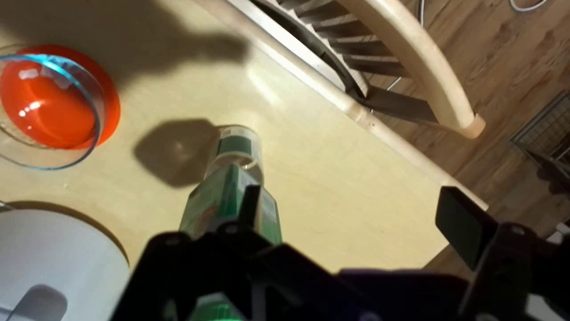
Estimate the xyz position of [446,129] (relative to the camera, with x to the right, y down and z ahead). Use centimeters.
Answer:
(25.4, -5.0, 52.1)

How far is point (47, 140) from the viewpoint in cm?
48.6

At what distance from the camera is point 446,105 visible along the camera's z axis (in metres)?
0.460

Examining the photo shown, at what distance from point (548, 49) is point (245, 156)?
1556 mm

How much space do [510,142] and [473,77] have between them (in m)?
0.414

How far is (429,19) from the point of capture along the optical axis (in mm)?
1256

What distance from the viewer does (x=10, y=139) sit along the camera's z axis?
0.470 m

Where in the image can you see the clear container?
(234, 145)

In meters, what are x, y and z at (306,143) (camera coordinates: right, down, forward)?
(0.032, -0.030, 0.552)

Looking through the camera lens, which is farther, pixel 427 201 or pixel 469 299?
pixel 427 201

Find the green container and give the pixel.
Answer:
(206, 207)

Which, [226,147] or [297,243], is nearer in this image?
[226,147]

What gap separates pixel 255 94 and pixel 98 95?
0.705ft

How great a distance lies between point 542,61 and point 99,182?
1.692 meters

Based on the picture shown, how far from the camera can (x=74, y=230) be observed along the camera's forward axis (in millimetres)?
511

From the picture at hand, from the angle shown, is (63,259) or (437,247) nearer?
(63,259)

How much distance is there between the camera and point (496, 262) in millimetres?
91

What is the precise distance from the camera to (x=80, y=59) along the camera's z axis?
446 millimetres

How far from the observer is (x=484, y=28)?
51.23 inches
